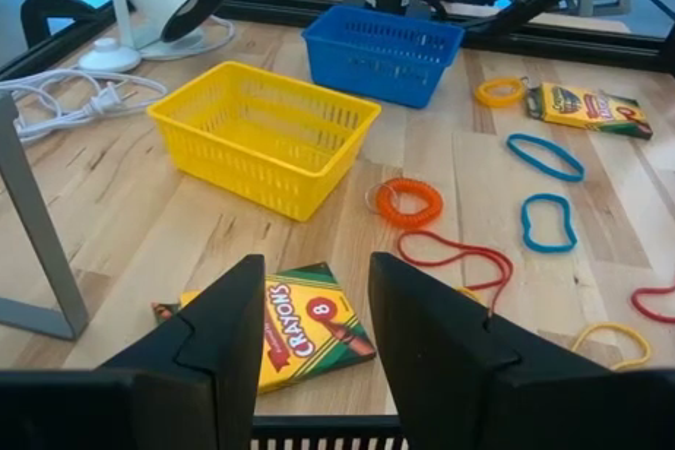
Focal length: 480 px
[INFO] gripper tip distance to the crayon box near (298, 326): 17.1 cm
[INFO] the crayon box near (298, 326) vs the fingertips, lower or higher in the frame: lower
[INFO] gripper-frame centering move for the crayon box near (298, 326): 0.1 cm to the right, 10.9 cm down
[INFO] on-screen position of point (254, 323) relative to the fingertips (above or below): below
